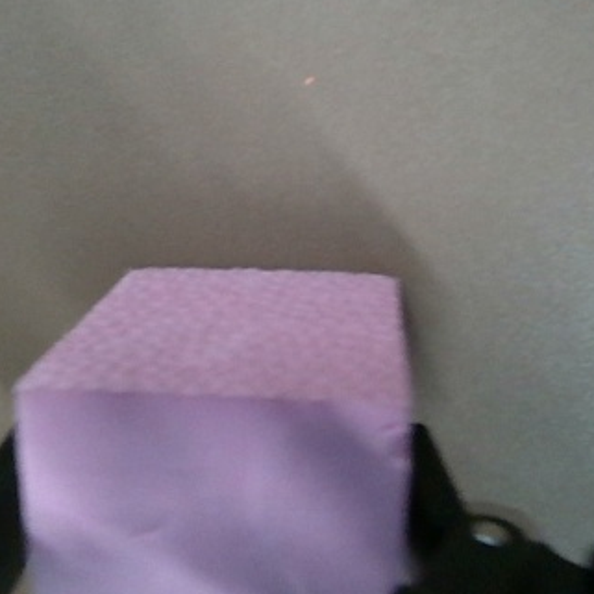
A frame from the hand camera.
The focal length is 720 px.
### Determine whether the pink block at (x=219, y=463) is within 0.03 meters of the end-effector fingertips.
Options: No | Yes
No

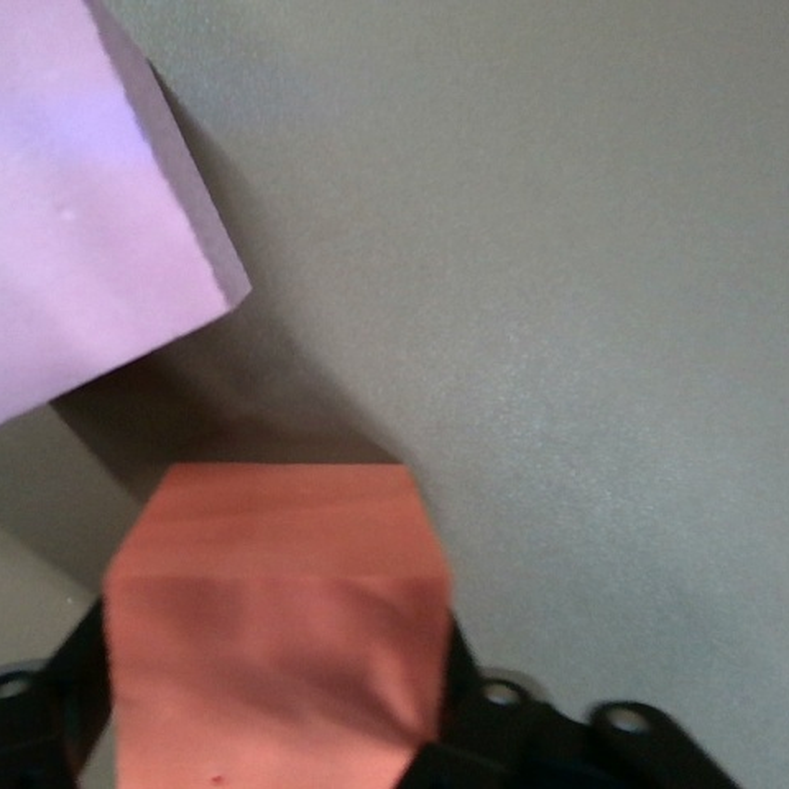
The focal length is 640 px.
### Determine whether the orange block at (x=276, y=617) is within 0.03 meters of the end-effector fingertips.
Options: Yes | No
No

